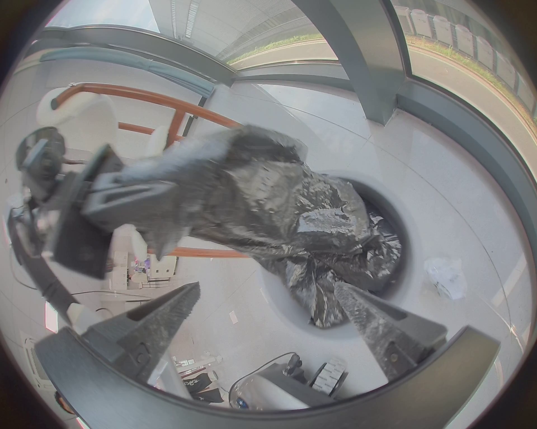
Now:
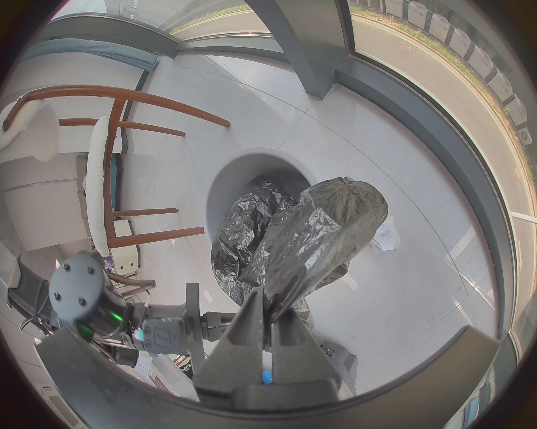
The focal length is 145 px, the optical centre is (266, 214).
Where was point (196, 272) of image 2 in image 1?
[231, 294]
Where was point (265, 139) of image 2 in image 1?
[324, 166]
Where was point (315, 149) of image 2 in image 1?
[379, 179]
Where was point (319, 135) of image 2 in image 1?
[384, 163]
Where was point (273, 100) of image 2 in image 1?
[332, 126]
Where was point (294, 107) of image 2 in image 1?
[355, 133]
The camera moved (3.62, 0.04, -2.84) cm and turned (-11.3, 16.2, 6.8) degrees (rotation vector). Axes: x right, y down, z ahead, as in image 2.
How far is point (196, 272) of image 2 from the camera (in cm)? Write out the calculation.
Same point in image 1: (231, 294)
Lens distortion: too large to triangulate
Depth ≈ 68.6 cm
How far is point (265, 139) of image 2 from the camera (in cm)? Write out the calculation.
Same point in image 1: (324, 166)
Lens distortion: too large to triangulate
Depth ≈ 40.2 cm
